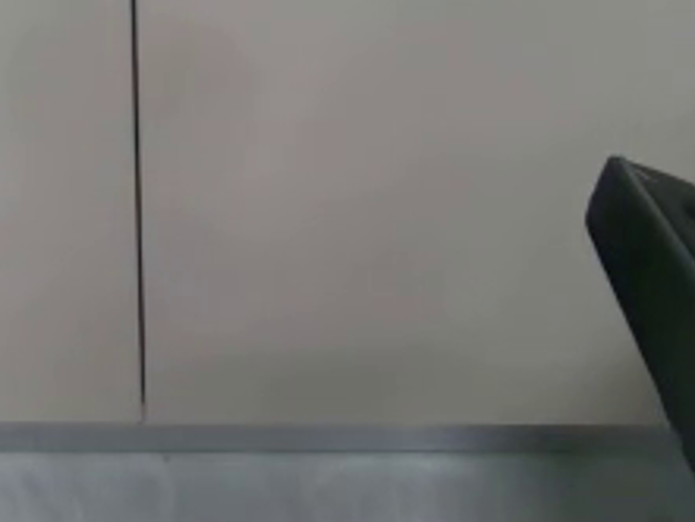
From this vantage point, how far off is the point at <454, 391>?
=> Around 30.8 in.
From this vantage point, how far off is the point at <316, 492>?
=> Around 34.6 in.
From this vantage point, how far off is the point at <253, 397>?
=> Around 29.8 in.
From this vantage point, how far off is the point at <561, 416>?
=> Around 32.2 in.
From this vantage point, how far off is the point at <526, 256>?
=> Around 27.1 in.
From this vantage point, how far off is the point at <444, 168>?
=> Around 24.6 in.
